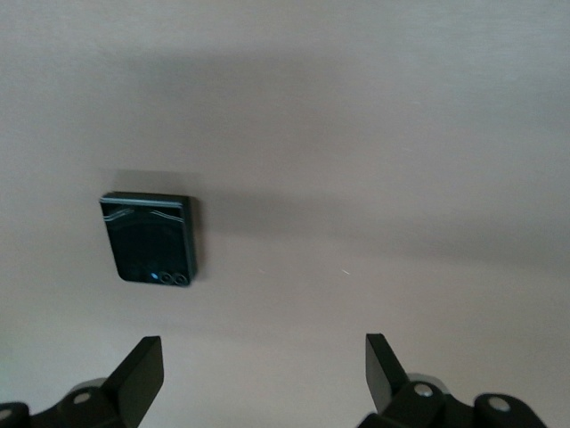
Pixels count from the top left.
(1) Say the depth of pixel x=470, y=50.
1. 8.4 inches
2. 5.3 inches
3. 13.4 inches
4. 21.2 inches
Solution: 1. 8.4 inches
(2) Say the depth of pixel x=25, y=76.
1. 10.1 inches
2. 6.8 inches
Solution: 1. 10.1 inches
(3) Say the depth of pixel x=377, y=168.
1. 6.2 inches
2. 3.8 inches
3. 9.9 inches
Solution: 3. 9.9 inches
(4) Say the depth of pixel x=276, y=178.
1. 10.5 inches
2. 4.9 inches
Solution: 1. 10.5 inches
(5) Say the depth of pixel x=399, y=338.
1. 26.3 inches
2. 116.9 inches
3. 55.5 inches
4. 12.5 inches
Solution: 4. 12.5 inches
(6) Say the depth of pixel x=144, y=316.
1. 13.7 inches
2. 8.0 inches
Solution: 1. 13.7 inches
